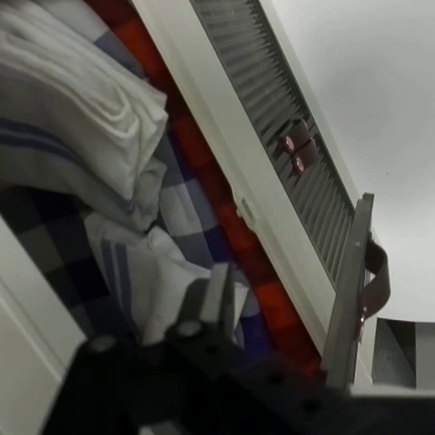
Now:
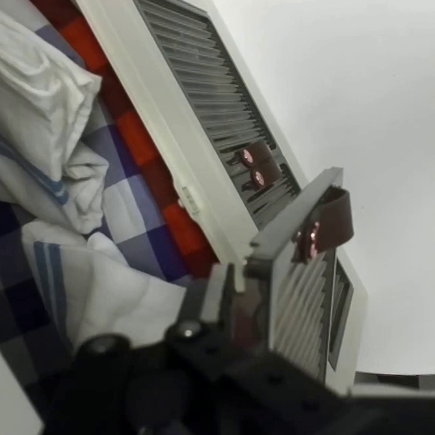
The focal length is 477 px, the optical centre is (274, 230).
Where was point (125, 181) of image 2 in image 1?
[183, 185]
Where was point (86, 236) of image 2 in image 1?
[146, 232]
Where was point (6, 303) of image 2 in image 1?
[65, 279]
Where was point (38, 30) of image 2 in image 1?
[98, 40]
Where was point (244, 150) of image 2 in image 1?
[286, 136]
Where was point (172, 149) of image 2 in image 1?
[230, 161]
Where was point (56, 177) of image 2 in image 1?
[128, 196]
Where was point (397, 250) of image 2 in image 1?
[416, 216]
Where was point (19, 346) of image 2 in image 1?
[78, 317]
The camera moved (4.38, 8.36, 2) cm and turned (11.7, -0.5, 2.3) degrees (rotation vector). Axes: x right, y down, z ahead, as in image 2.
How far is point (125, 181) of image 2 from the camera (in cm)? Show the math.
In image 1: (183, 185)
Lens distortion: small
With the camera's turn undone = (183, 185) rotated by (-11.7, 0.5, -2.3) degrees = (187, 286)
Shift in y = 286 - 181 = 105 px
Pixels from centre = 286 - 230 = 56 px
Depth = (focal length * move down - pixels from centre * move ahead) / shift = (477 * 8.36 - 56 * 2) / 105 = (3987.72 - 112) / 105 = 3875.72 / 105 = 36.9 cm
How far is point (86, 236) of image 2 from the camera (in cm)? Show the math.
In image 1: (146, 232)
Lens distortion: small
With the camera's turn undone = (146, 232) rotated by (-11.7, 0.5, -2.3) degrees = (150, 336)
Shift in y = 336 - 236 = 100 px
Pixels from centre = 336 - 230 = 106 px
Depth = (focal length * move down - pixels from centre * move ahead) / shift = (477 * 8.36 - 106 * 2) / 100 = (3987.72 - 212) / 100 = 3775.72 / 100 = 37.8 cm
